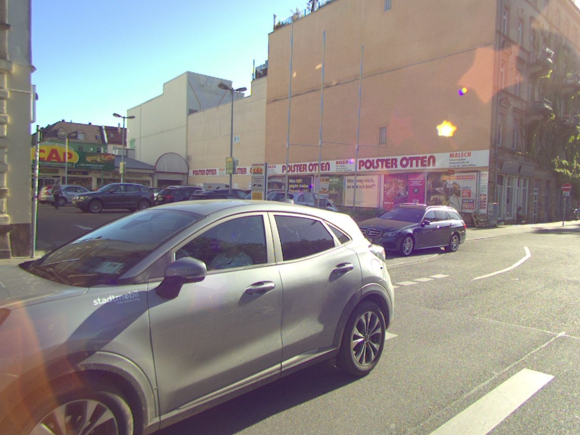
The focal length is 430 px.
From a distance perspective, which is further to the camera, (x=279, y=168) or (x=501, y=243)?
(x=279, y=168)

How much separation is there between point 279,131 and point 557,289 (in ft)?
125

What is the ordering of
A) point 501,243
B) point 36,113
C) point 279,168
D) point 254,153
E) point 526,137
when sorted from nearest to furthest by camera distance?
point 36,113, point 501,243, point 526,137, point 279,168, point 254,153

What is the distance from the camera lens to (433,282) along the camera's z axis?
850 centimetres

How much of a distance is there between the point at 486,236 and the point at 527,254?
6697 mm

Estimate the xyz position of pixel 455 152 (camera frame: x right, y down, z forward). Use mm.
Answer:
(10990, -4230, 29185)

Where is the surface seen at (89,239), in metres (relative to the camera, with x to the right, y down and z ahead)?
(-1.66, 0.18, 3.44)

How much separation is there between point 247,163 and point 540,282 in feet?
141

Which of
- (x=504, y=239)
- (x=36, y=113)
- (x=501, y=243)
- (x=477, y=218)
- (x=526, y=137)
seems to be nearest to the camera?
(x=36, y=113)

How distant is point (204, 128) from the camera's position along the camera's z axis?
58280mm

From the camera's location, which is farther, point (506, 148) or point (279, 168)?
point (279, 168)

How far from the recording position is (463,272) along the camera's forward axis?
32.1 ft

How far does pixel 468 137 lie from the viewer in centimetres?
2847

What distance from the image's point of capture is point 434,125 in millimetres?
30360

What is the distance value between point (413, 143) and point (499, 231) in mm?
11424

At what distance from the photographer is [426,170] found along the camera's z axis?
31205 mm

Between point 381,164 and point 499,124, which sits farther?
point 381,164

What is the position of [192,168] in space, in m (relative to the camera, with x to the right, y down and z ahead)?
(-14.24, -6.82, 61.25)

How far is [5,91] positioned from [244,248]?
8.34 metres

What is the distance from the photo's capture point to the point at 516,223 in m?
28.5

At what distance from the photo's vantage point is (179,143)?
6425cm

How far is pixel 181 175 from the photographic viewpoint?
6226 cm

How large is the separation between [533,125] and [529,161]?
294 centimetres
